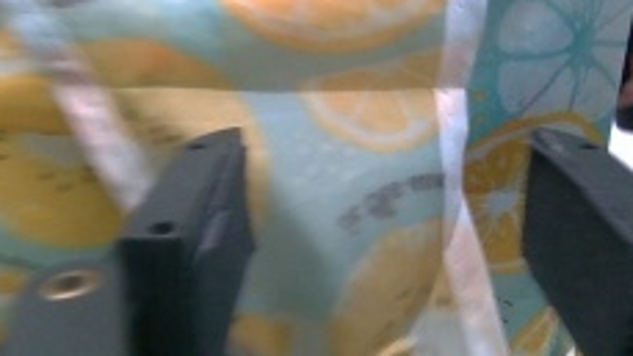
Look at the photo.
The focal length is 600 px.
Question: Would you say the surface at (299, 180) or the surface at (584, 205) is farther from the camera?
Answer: The surface at (299, 180).

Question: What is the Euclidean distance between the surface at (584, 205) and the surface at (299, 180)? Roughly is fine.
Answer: 64 millimetres.

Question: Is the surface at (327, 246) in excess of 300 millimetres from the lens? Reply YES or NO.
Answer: NO.

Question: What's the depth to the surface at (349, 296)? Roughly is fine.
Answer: 152 millimetres.

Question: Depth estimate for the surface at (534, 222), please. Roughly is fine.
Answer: 104 millimetres.

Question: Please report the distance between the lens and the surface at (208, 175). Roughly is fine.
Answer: 87 millimetres.

